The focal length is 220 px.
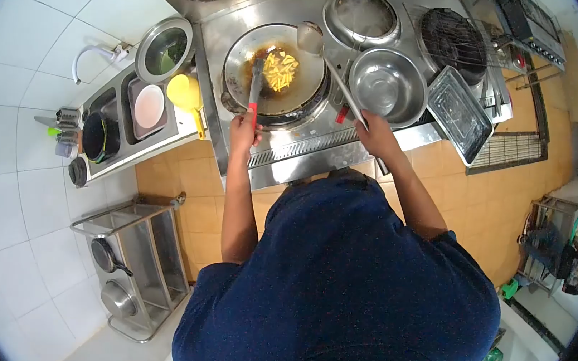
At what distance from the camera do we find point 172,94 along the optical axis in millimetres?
680

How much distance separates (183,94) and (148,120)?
1.135 ft

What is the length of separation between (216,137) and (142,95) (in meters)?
0.546

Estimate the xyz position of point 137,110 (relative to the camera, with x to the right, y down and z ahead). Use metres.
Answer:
(-0.767, -0.344, 0.880)

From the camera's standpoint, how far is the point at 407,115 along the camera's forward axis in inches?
26.88

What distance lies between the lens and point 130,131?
0.892 meters

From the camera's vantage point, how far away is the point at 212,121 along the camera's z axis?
752 mm

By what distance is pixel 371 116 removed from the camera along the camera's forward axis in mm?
462

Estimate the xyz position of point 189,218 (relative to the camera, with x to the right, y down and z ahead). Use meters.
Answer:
(-0.800, 0.313, 1.631)

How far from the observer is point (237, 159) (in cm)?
49.0

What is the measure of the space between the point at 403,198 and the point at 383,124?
165mm

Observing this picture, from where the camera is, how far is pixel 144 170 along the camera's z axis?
158.2 centimetres

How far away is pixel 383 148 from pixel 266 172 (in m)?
0.443

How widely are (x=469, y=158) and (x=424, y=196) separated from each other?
51.2 centimetres

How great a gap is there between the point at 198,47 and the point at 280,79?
369 millimetres

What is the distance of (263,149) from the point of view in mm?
774

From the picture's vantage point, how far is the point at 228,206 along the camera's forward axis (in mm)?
483

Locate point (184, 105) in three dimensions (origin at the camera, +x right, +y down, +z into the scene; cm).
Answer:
(-39.2, -27.7, 72.7)
